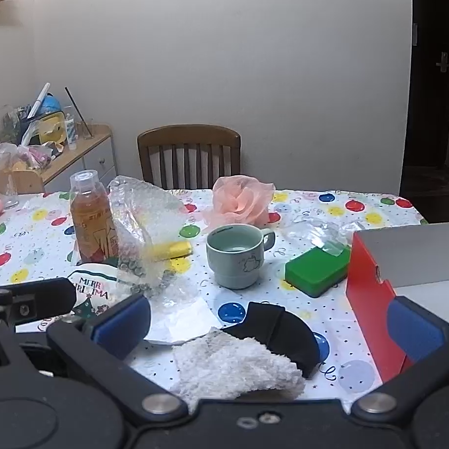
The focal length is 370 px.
Looking at the picture, what's the actual width of the green mug?
A. 18.7 cm
B. 8.7 cm
B
Between the green sponge and the fluffy white cloth, which is at greater depth?
A. the green sponge
B. the fluffy white cloth
A
